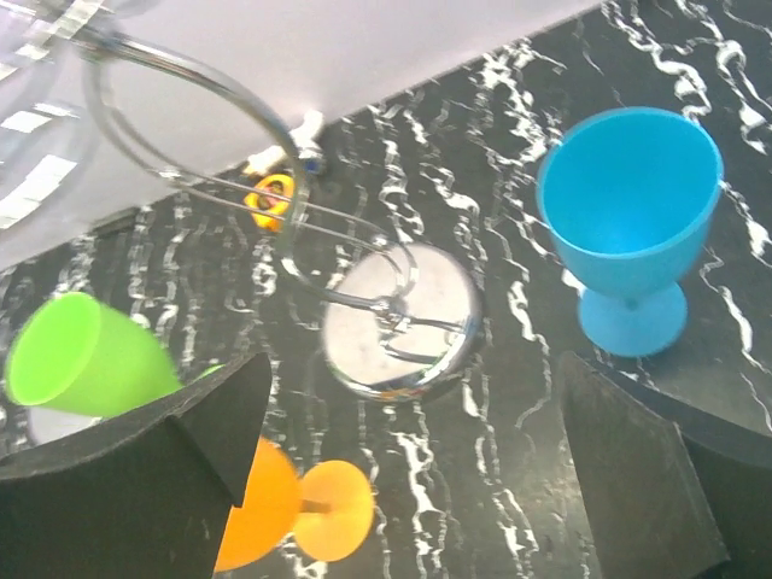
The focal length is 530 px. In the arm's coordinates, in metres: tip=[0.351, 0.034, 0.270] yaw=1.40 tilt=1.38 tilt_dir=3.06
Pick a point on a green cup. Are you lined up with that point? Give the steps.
Green cup: pixel (89, 364)
Going straight down, the gripper lands at: (551, 481)
Gap right in the picture ≈ -0.271 m
Gap up in the picture ≈ 0.069 m
Picture right, in the arm's axes = (cos(yaw), sin(yaw)) = (cos(1.40), sin(1.40)) = (0.170, 0.985)
Picture up, in the arm's axes = (-sin(yaw), cos(yaw)) = (-0.985, 0.170)
Move = gap right × picture right + gap up × picture up = -0.271 × (0.170, 0.985) + 0.069 × (-0.985, 0.170) = (-0.114, -0.255) m
New position = tip + move = (0.351, 0.034) + (-0.114, -0.255) = (0.237, -0.221) m
Length of the move = √((-0.114)² + (-0.255)²) = 0.279 m
Lined up (within 0.02 m)? 0.279 ≥ 0.02, so no
